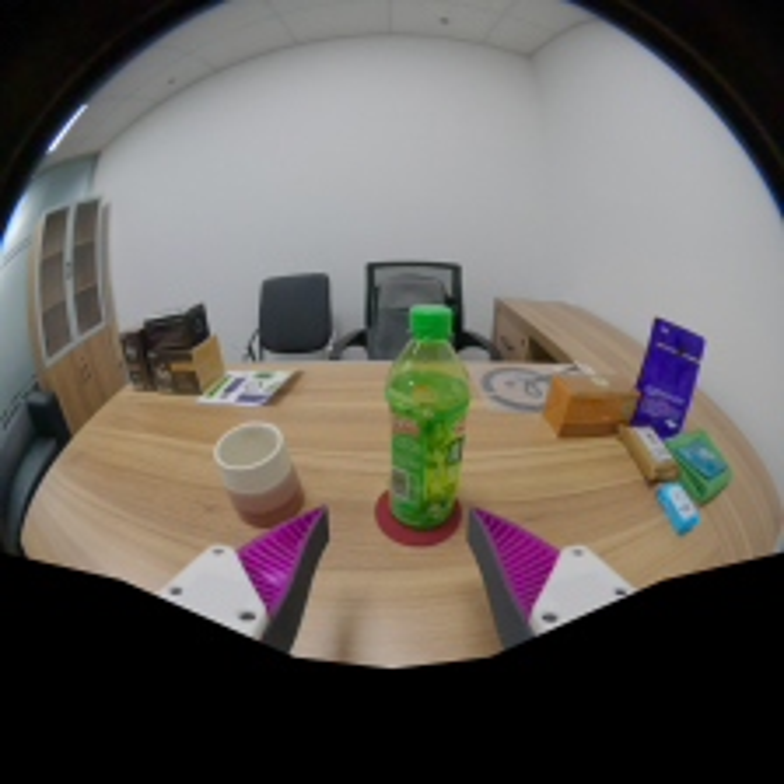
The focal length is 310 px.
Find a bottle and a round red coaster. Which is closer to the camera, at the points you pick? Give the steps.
Bottle: pixel (425, 425), depth ≈ 21.3 cm
Round red coaster: pixel (418, 537), depth ≈ 26.7 cm
Comparison: 21.3 < 26.7
Answer: bottle
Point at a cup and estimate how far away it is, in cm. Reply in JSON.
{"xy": [253, 467], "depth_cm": 24.1}
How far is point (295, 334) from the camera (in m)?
1.39
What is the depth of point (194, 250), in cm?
136.0
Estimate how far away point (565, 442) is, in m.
0.39
